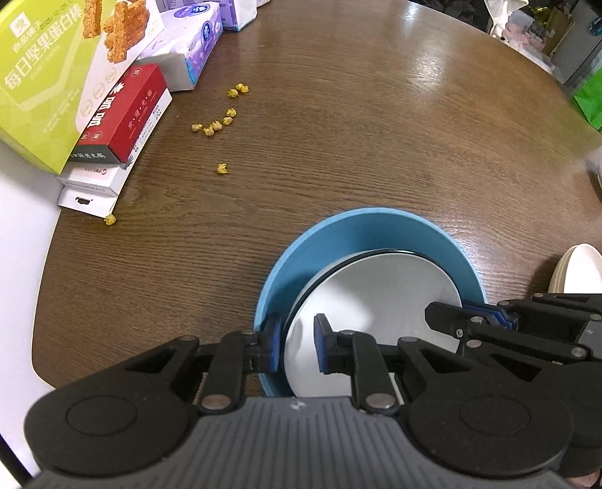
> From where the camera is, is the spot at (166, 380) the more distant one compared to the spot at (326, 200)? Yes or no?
no
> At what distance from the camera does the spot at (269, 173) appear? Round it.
10 in, roughly.
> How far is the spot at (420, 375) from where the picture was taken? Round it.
Looks like 3 in.
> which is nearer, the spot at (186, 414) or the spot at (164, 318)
Going with the spot at (186, 414).
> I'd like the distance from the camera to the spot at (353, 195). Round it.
I'd say 10 in.
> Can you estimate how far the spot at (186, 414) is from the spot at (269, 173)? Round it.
About 9 in.
